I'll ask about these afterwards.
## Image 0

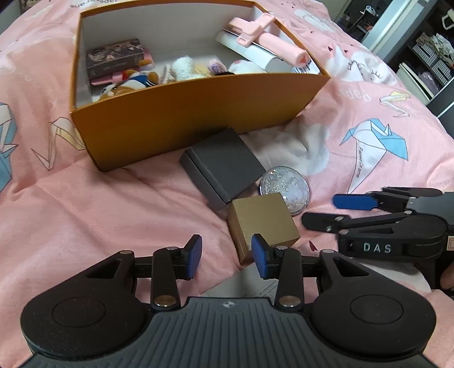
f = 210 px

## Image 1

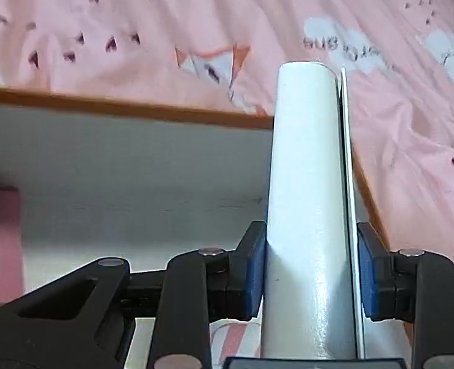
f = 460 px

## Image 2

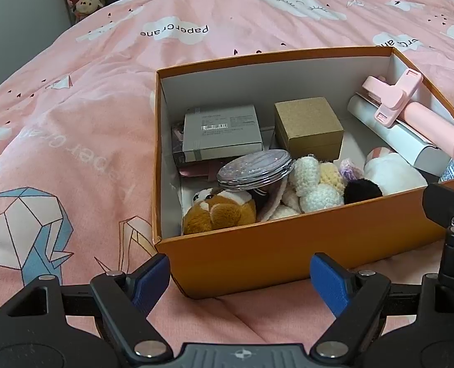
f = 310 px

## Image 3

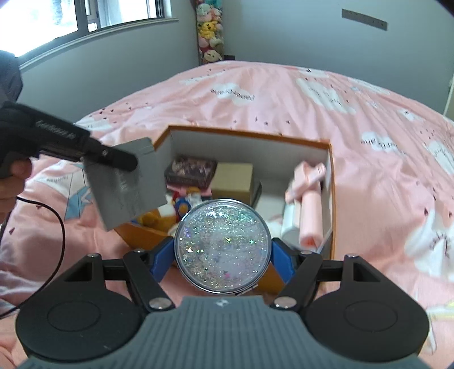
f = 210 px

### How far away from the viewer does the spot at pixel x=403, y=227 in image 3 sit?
Somewhere near 25.7 cm.

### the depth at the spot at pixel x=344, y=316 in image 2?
It's about 7.1 cm away.

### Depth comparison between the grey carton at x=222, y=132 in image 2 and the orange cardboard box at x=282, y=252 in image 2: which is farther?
The grey carton.

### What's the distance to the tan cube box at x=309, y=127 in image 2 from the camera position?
Around 29.2 cm.

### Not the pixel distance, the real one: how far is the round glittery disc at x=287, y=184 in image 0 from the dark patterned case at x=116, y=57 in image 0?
Approximately 30.4 cm.

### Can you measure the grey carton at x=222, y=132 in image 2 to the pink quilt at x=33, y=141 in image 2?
That's roughly 20.2 cm.

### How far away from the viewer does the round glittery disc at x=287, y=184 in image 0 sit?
28.2 cm, roughly.

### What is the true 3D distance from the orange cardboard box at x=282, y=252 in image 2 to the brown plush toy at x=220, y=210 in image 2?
roughly 5.8 cm

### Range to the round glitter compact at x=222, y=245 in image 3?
12.8 cm, roughly.

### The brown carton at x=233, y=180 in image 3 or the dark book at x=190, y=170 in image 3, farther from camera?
the dark book

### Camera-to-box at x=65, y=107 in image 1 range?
Roughly 21.1 cm.

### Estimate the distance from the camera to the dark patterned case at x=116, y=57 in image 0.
Looks like 22.7 cm.

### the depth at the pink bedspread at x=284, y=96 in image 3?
63.5 cm, roughly.

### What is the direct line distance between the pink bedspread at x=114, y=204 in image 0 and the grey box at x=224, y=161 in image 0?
roughly 12.4 cm

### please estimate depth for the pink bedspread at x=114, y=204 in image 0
Somewhere near 18.1 cm.

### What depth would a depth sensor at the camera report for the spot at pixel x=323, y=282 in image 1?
12.2 cm from the camera.

